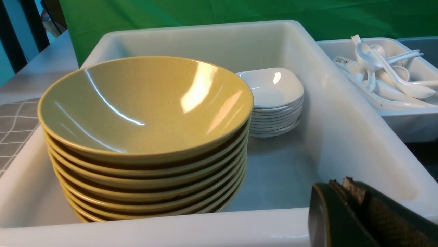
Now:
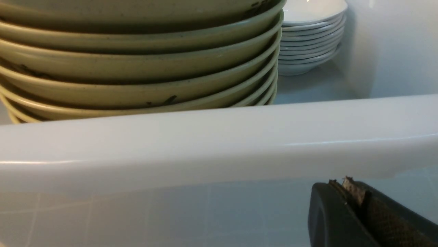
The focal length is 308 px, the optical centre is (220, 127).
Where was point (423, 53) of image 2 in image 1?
[347, 144]
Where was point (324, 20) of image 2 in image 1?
[286, 105]
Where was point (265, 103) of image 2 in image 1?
[236, 186]
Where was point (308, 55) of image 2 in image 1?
[275, 127]
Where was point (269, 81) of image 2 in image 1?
[239, 175]
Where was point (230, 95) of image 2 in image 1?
[213, 189]
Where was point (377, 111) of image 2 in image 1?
[288, 218]
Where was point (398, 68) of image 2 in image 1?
[334, 148]
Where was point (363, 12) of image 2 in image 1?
[315, 98]
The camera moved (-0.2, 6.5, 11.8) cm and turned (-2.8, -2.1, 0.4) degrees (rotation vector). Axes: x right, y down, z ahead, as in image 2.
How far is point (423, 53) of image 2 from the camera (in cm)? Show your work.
In image 1: (347, 144)
Lens distortion: small
With the camera's turn undone = (347, 144) rotated by (2.8, 2.1, -0.4) degrees = (360, 128)
Disparity in y = 128 - 53 = 75 px
Pixels from centre = 128 - 127 = 1 px
Depth = (focal length * move down - pixels from centre * move ahead) / disparity = (308 * 6.5 - 1 * 11.8) / 75 = (2002 - 11.8) / 75 = 1990.2 / 75 = 26.5 cm
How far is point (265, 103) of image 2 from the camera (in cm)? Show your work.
In image 1: (236, 186)
Lens distortion: small
With the camera's turn undone = (236, 186) rotated by (2.8, 2.1, -0.4) degrees = (248, 171)
Disparity in y = 171 - 103 = 68 px
Pixels from centre = 171 - 127 = 44 px
Depth = (focal length * move down - pixels from centre * move ahead) / disparity = (308 * 6.5 - 44 * 11.8) / 68 = (2002 - 519.2) / 68 = 1482.8 / 68 = 21.8 cm
